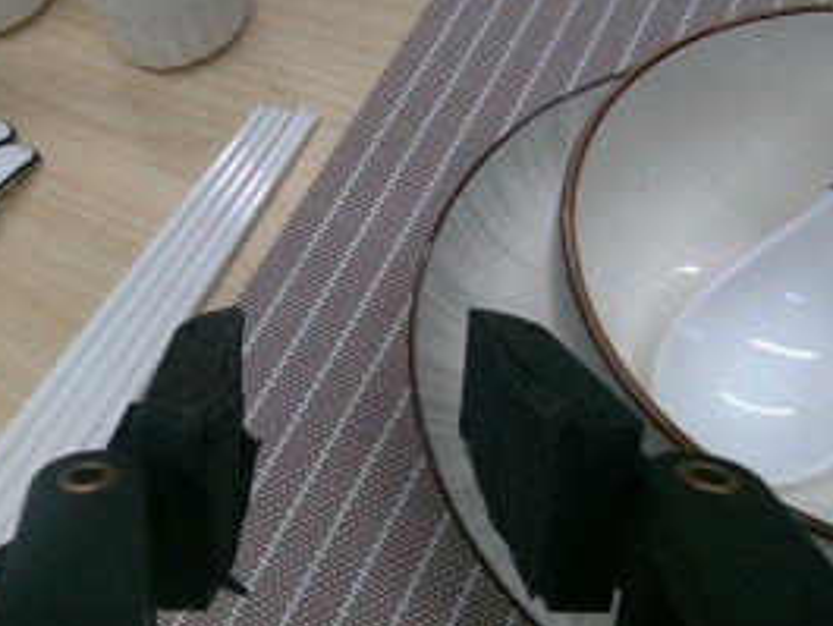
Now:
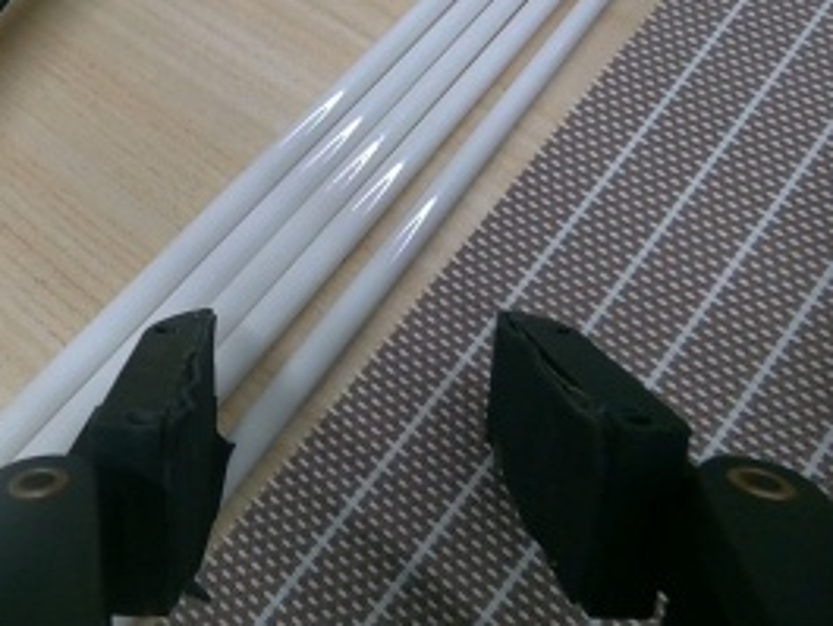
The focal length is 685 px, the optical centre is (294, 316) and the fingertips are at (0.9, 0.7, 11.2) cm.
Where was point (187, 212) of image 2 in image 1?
[57, 354]
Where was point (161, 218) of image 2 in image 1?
[45, 361]
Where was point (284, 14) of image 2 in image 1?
[104, 232]
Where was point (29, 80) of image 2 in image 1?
out of view
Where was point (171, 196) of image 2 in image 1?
[48, 348]
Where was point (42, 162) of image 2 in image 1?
out of view
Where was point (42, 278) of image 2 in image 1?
out of view
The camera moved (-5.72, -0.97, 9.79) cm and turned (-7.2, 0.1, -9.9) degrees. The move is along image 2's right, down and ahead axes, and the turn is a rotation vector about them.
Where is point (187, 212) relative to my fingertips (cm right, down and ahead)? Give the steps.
Match in image 1: (57, 354)
Lens distortion: small
With the camera's turn undone = (57, 354) rotated by (7.2, -0.1, 9.9) degrees = (59, 227)
Disparity in x = 59 − 187 = -128 px
Pixels from centre = 59 − 294 = -235 px
Depth = (focal length × move right − pixels from centre × move ahead) / disparity = (685 × (-5.72) − (-235) × 9.79) / (-128) = (-3918.2 − (-2300.65)) / (-128) = -1617.55 / (-128) = 12.6 cm
Right of the camera = (x − centre x) × depth / focal length = (187 − 294) × 12.6 / 685 = -2.0 cm
Down from the camera = (y − centre y) × depth / focal length = (212 − 316) × 12.6 / 685 = -1.9 cm
Offset = (right, down, depth) − fingertips = (-2.0, -1.9, 12.6) − (0.9, 0.7, 11.2) = (-2.9, -2.6, 1.4) cm
Would the fingertips close on that exact spot? no
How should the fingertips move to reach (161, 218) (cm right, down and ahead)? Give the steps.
Match in image 1: (45, 361)
Lens distortion: small
With the camera's turn undone = (45, 361) rotated by (7.2, -0.1, 9.9) degrees = (46, 231)
Disparity in x = 46 − 161 = -115 px
Pixels from centre = 46 − 294 = -248 px
Depth = (focal length × move right − pixels from centre × move ahead) / disparity = (685 × (-5.72) − (-248) × 9.79) / (-115) = (-3918.2 − (-2427.92)) / (-115) = -1490.28 / (-115) = 13.0 cm
Right of the camera = (x − centre x) × depth / focal length = (161 − 294) × 13.0 / 685 = -2.5 cm
Down from the camera = (y − centre y) × depth / focal length = (218 − 316) × 13.0 / 685 = -1.9 cm
Offset = (right, down, depth) − fingertips = (-2.5, -1.9, 13.0) − (0.9, 0.7, 11.2) = (-3.4, -2.6, 1.8) cm
Would the fingertips close on that exact spot? no
